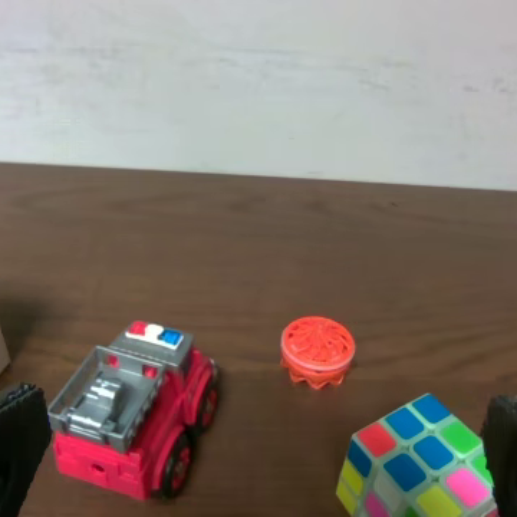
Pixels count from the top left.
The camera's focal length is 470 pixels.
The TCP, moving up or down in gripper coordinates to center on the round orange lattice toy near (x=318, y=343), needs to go 118 mm down.
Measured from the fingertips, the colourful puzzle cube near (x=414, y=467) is 152 mm away.
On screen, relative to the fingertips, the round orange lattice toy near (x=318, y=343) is higher.
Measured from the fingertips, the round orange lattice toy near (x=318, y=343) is 233 mm away.
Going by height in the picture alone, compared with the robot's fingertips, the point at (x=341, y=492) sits lower.
